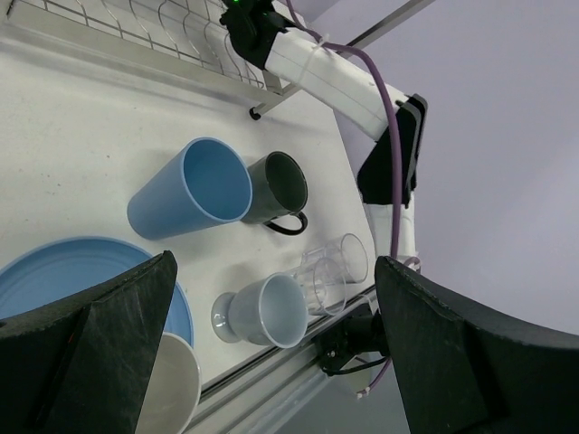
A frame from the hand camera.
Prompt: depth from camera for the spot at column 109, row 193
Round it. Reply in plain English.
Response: Relative to the camera, the spot at column 109, row 193 sits at a depth of 39 cm.

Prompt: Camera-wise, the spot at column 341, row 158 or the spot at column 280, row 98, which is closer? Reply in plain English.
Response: The spot at column 341, row 158 and the spot at column 280, row 98 differ in depth, and the closer of them is the spot at column 280, row 98.

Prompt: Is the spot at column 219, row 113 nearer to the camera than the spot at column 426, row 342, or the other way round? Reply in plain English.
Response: The nearer to the camera, of the spot at column 426, row 342 and the spot at column 219, row 113, is the spot at column 426, row 342.

